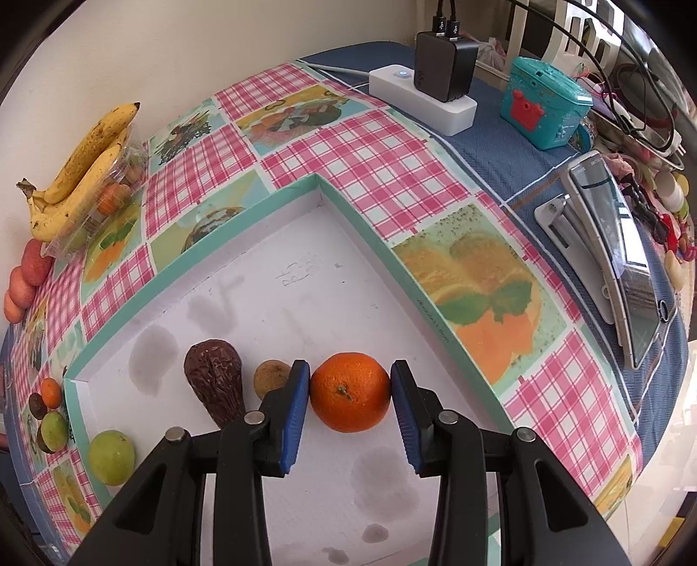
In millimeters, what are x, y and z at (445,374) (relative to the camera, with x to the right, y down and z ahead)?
(52, 40, 131)

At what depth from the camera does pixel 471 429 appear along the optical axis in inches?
2.68

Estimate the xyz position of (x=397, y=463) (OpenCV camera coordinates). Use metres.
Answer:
(0.026, 0.085, 0.119)

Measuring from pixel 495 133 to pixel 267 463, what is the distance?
11.52 inches

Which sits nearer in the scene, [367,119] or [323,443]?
[323,443]

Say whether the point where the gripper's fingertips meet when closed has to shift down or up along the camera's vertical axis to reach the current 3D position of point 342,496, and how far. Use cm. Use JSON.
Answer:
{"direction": "down", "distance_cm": 6.9}

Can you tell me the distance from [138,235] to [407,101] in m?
0.277

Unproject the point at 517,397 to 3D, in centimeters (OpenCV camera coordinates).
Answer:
(9.8, 5.7, 12.4)

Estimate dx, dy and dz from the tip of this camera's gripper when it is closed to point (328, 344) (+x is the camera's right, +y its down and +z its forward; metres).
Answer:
(-0.012, -0.012, 0.014)

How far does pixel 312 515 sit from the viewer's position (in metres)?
0.111

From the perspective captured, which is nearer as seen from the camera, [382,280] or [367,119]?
[382,280]

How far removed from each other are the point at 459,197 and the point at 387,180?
54 millimetres

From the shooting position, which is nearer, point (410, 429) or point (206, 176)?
point (410, 429)

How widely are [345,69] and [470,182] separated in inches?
8.86

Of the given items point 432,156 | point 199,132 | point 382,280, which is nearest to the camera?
point 382,280

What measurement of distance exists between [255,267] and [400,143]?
14.5cm

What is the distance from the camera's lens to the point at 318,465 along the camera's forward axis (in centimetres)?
12.2

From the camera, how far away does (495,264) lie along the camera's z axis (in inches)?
5.93

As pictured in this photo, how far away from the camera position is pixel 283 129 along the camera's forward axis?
201mm

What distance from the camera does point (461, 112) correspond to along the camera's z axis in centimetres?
17.3

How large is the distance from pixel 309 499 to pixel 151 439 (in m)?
0.118

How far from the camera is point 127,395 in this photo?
143 mm

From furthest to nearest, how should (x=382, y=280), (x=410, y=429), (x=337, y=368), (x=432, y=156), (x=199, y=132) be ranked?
(x=199, y=132) → (x=432, y=156) → (x=382, y=280) → (x=337, y=368) → (x=410, y=429)

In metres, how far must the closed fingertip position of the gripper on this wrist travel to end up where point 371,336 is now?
0.024

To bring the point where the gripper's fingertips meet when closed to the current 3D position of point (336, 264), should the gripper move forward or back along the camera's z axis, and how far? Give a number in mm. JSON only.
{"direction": "forward", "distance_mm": 29}

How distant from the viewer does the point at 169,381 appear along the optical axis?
0.144m

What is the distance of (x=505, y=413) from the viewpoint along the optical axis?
0.096 m
